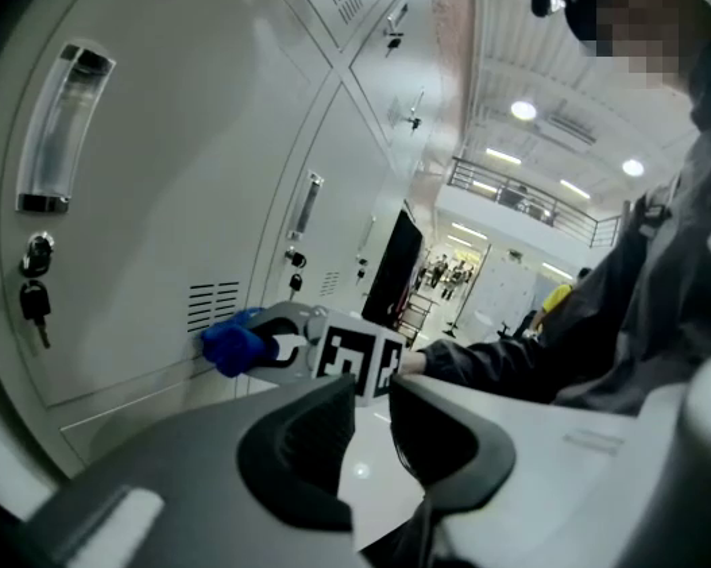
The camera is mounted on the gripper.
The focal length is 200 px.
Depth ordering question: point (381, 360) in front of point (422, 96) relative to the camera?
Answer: Yes.
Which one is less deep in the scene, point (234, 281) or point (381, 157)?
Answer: Point (234, 281).
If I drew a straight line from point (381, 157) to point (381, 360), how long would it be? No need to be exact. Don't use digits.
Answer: Forty-six centimetres.
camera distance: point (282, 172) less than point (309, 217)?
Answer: Yes.
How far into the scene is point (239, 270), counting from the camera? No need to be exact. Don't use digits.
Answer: Twenty-four centimetres.
